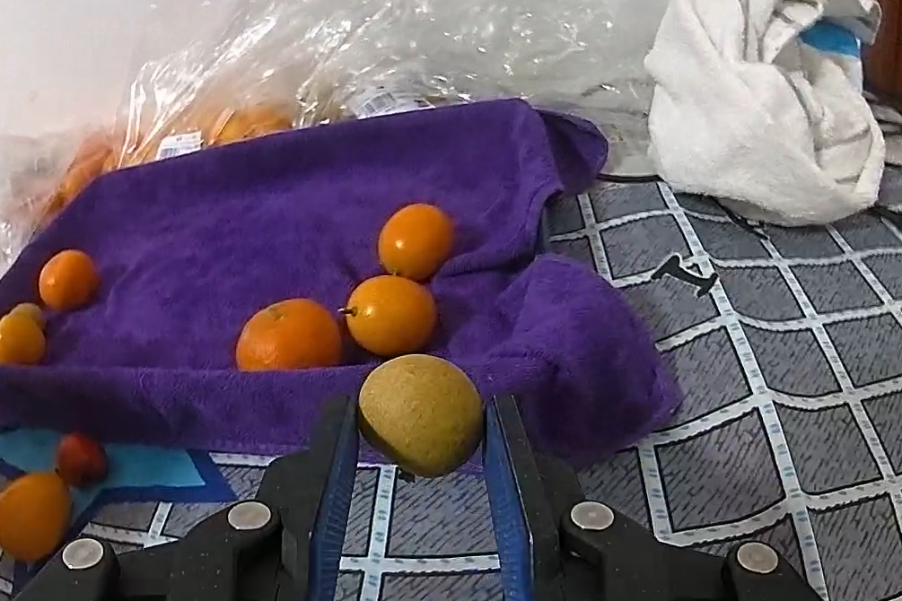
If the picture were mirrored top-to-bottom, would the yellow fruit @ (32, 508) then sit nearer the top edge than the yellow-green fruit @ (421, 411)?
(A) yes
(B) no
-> (A)
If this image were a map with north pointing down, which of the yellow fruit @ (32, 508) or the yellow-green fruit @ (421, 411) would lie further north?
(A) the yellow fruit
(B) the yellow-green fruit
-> (A)
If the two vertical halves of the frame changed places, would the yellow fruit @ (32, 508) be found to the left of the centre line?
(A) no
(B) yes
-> (A)
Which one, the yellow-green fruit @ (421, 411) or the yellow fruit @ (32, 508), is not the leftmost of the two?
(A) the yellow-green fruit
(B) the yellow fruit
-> (A)
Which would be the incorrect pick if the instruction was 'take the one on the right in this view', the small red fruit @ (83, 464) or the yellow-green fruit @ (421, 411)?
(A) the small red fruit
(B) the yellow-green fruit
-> (A)
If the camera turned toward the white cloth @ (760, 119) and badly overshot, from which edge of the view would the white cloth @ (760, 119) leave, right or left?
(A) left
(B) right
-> (A)
